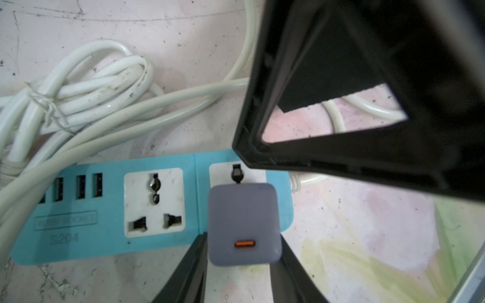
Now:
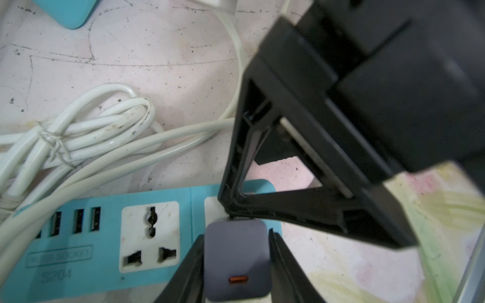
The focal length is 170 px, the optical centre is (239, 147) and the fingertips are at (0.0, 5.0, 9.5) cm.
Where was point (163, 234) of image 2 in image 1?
[167, 201]
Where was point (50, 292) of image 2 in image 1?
[59, 253]
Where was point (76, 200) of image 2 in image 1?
[76, 166]
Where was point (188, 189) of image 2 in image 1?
[192, 155]
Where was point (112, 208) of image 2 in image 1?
[114, 174]
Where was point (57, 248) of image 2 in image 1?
[62, 212]
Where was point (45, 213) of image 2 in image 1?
[44, 178]
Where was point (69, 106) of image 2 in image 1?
[58, 65]
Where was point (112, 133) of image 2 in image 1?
[108, 95]
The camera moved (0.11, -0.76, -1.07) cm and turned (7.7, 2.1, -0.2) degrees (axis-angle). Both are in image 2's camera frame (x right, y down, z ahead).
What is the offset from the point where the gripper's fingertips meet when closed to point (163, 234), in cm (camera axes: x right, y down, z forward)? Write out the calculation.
Match in image 1: (167, 201)
Lens distortion: small
Without the rotation = (167, 201) rotated by (-7.7, -2.1, 0.2) degrees = (155, 228)
Shift in x = 155 − 163 = -8 px, too small to triangulate
Depth by eye ≈ 10.3 cm
Right of the camera ≈ -4.6 cm
Down from the camera ≈ 4.9 cm
Offset = (right, down, depth) − fingertips = (-4.6, 4.9, 10.3) − (0.0, 5.0, 9.5) = (-4.6, -0.1, 0.8) cm
Between the fingers? maybe
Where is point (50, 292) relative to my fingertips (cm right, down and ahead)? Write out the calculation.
Match in image 1: (59, 253)
Lens distortion: small
Without the rotation = (59, 253) rotated by (-7.7, -2.1, 0.2) degrees = (25, 293)
Shift in x = 25 − 50 = -25 px
Pixels from centre = 25 − 239 = -214 px
Depth = (focal length × move right − pixels from centre × move ahead) ÷ shift = (170 × 0.11 − (-214) × (-1.07)) ÷ (-25) = (18.7 − 228.98) ÷ (-25) = -210.28 ÷ (-25) = 8.4 cm
Right of the camera ≈ -9.3 cm
Down from the camera ≈ 6.7 cm
Offset = (right, down, depth) − fingertips = (-9.3, 6.7, 8.4) − (0.0, 5.0, 9.5) = (-9.3, 1.7, -1.1) cm
Between the fingers? no
